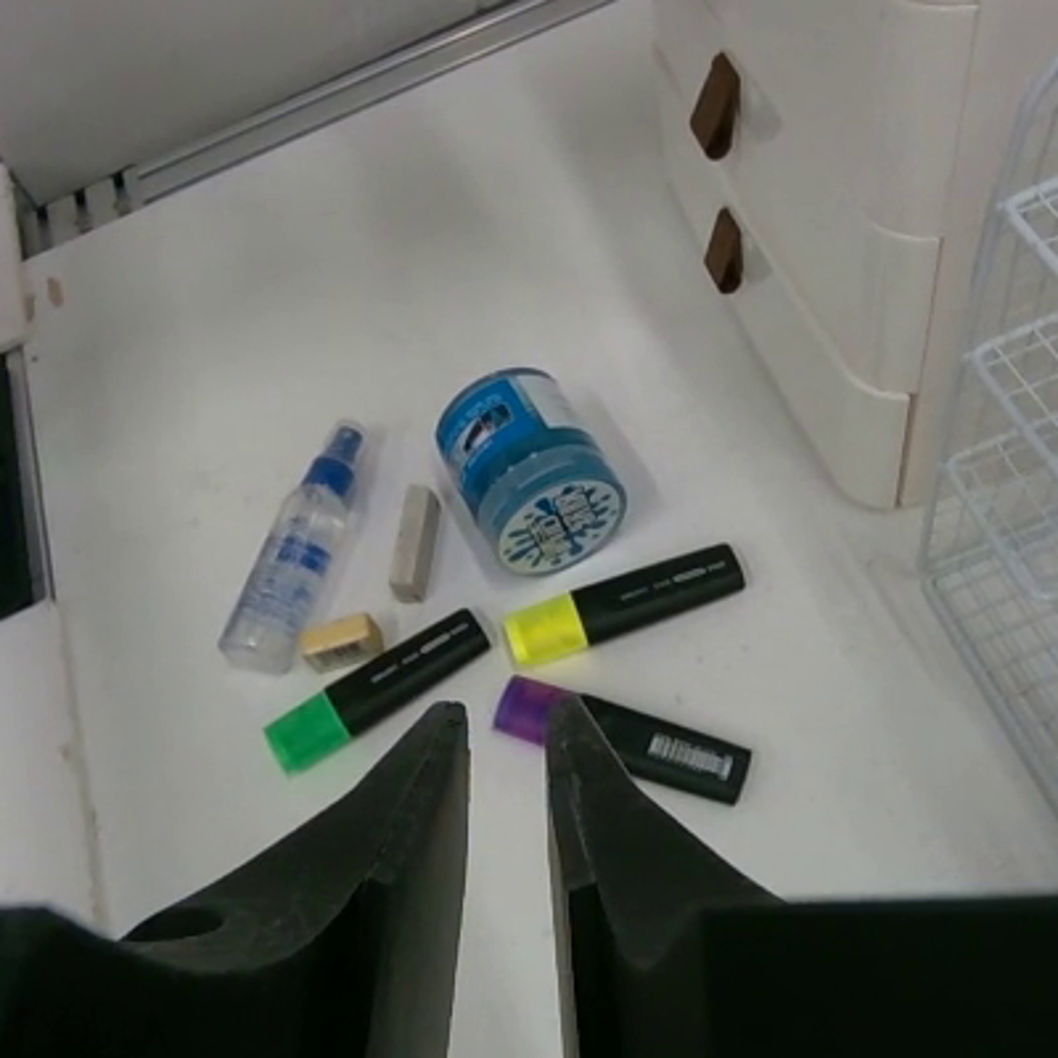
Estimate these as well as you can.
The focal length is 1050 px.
Need to know how long the bottle at pixel <289, 572> is before moving on. [m] Round it.
0.13 meters.
Planning a pinch grasp on the bottle at pixel <289, 572>: how wide is it in m? Round it.
0.03 meters.
which of the bottle at pixel <289, 572> and the top brown handle at pixel <718, 101> does the camera see from farther away
The bottle.
